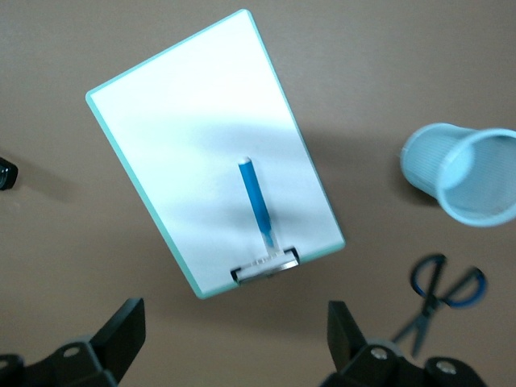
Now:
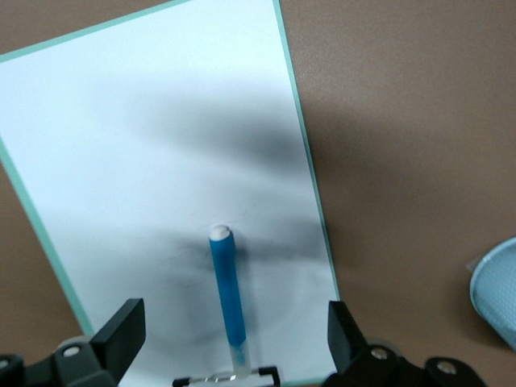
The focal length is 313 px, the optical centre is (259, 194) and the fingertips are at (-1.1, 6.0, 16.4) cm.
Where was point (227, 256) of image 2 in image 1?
[250, 174]
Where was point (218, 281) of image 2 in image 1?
[248, 192]
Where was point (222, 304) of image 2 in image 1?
[252, 205]
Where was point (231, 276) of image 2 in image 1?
[255, 185]
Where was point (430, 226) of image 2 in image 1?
[368, 135]
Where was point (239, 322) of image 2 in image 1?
[265, 214]
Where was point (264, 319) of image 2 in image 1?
[280, 214]
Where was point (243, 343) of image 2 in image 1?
[270, 231]
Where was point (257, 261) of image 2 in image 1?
[270, 176]
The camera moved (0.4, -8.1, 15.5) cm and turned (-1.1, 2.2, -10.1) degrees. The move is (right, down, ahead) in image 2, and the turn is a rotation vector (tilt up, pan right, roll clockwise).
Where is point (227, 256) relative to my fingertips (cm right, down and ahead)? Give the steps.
Same point in image 1: (250, 174)
Lens distortion: small
Without the rotation = (250, 174) rotated by (1.1, -2.2, 10.1) degrees = (242, 166)
Parallax in y = 166 − 256 = -90 px
Pixels from centre = 166 − 194 = -28 px
Depth = (focal length × move down − pixels from centre × move ahead) / parallax = (313 × (-8.1) − (-28) × 15.5) / (-90) = (-2535.3 − (-434)) / (-90) = -2101.3 / (-90) = 23.3 cm
Right of the camera = (x − centre x) × depth / focal length = (227 − 259) × 23.3 / 313 = -2.4 cm
Down from the camera = (y − centre y) × depth / focal length = (256 − 194) × 23.3 / 313 = 4.6 cm
From the fingertips = (right, down, depth) − fingertips = (-2.4, 4.6, 23.3) − (-1.1, 6.0, 16.4) = (-1.3, -1.4, 6.9) cm
If I closed now, would that point be between the fingertips? no
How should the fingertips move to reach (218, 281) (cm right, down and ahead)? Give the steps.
Same point in image 1: (248, 192)
Lens distortion: small
Without the rotation = (248, 192) rotated by (1.1, -2.2, 10.1) degrees = (237, 183)
Parallax in y = 183 − 281 = -98 px
Pixels from centre = 183 − 194 = -11 px
Depth = (focal length × move down − pixels from centre × move ahead) / parallax = (313 × (-8.1) − (-11) × 15.5) / (-98) = (-2535.3 − (-170.5)) / (-98) = -2364.8 / (-98) = 24.1 cm
Right of the camera = (x − centre x) × depth / focal length = (218 − 259) × 24.1 / 313 = -3.2 cm
Down from the camera = (y − centre y) × depth / focal length = (281 − 194) × 24.1 / 313 = 6.7 cm
From the fingertips = (right, down, depth) − fingertips = (-3.2, 6.7, 24.1) − (-1.1, 6.0, 16.4) = (-2.1, 0.7, 7.7) cm
If I closed now, would that point be between the fingertips? no
